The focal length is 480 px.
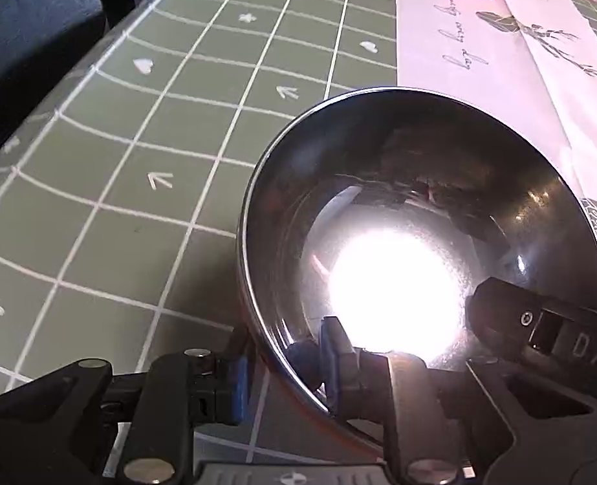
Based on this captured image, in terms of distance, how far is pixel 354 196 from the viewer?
178 mm

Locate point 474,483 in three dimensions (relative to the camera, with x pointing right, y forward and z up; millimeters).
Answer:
(25, 59, -34)

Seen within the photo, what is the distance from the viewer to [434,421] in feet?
0.241

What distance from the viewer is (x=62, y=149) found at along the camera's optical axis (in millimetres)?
240

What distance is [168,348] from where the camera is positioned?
7.46 inches

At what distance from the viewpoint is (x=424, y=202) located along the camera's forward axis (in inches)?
7.15

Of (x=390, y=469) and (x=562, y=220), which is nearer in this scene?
(x=390, y=469)

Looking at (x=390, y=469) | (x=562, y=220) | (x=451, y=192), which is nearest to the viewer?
(x=390, y=469)

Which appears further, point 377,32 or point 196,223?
point 377,32

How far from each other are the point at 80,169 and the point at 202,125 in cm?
7.6

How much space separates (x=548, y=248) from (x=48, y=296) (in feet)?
0.671

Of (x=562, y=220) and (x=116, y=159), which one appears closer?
(x=562, y=220)

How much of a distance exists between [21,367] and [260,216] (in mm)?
120

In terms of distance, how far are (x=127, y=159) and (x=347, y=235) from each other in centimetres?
13.7

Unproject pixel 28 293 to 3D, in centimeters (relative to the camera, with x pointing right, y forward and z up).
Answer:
(-11.8, 18.9, -2.4)

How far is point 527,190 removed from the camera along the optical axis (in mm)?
167

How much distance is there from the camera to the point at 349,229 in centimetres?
17.5

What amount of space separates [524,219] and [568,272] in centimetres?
2.7

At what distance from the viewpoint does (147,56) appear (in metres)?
0.304

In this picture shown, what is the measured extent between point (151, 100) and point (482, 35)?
330 mm

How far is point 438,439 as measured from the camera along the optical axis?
0.224ft

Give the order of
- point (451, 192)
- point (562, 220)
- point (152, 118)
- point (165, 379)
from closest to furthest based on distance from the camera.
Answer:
point (165, 379) < point (562, 220) < point (451, 192) < point (152, 118)

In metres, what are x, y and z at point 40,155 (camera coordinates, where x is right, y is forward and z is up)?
(-0.141, 0.235, 0.046)
